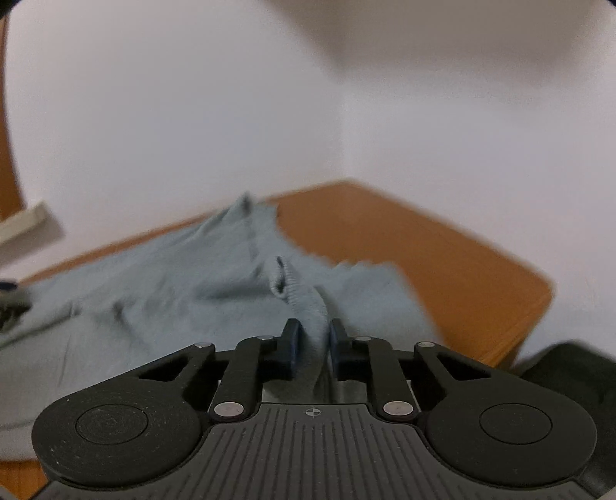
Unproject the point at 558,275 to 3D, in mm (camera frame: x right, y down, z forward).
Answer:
(276, 18, 251)

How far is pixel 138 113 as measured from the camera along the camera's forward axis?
370 mm

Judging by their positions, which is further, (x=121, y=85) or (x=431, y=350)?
(x=121, y=85)

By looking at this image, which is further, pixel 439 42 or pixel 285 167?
pixel 285 167

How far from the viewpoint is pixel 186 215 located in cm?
49.3

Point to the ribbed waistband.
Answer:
(304,304)

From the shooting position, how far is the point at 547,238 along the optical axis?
0.839ft

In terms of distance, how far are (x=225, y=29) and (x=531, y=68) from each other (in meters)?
0.46

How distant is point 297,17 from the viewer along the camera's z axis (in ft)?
1.30

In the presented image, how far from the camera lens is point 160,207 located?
1.515 ft

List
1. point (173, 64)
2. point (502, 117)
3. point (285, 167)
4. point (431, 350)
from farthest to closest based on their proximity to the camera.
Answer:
point (285, 167), point (173, 64), point (502, 117), point (431, 350)

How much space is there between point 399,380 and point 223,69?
526 mm

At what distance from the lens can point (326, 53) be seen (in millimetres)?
458

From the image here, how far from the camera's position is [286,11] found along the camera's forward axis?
38.3 cm

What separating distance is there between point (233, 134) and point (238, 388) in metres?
0.50

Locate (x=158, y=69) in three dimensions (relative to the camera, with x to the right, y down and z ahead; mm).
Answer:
(-268, -315, 349)

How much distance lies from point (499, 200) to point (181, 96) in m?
0.51

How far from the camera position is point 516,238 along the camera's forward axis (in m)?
0.30
